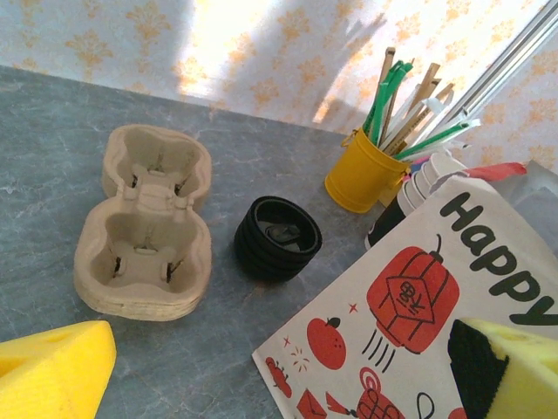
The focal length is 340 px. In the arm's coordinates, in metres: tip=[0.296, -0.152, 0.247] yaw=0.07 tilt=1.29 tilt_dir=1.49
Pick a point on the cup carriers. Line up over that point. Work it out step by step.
Cup carriers: at (148, 231)
Where the gripper would land: below the picture
Gap right in the picture: about -0.046 m
Gap up in the picture: about 0.174 m
Picture right, in the arm's axes = (cos(yaw), sin(yaw)) = (cos(0.07), sin(0.07)) = (0.998, 0.070)
Picture up, in the arm's axes = (-sin(yaw), cos(yaw)) = (-0.070, 0.998)
Move = gap right * picture right + gap up * picture up = -0.046 * (0.998, 0.070) + 0.174 * (-0.070, 0.998) = (-0.058, 0.170) m
Goal = tip + move = (0.296, -0.152) + (-0.058, 0.170) = (0.238, 0.018) m
Length of the move = sqrt((-0.058)^2 + 0.170^2) = 0.180 m
Lined up already (within 0.02 m)? 0.180 >= 0.02, so no
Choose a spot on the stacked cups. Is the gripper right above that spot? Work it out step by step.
Stacked cups: at (428, 175)
Where the gripper would land: below the picture
Gap right in the picture: about 0.237 m
Gap up in the picture: about 0.284 m
Picture right, in the arm's axes = (cos(yaw), sin(yaw)) = (cos(0.07), sin(0.07)) = (0.998, 0.070)
Picture up, in the arm's axes = (-sin(yaw), cos(yaw)) = (-0.070, 0.998)
Move = gap right * picture right + gap up * picture up = 0.237 * (0.998, 0.070) + 0.284 * (-0.070, 0.998) = (0.217, 0.300) m
Goal = tip + move = (0.296, -0.152) + (0.217, 0.300) = (0.513, 0.148) m
Length of the move = sqrt(0.217^2 + 0.300^2) = 0.370 m
Lined up (within 0.02 m)? 0.370 >= 0.02, so no
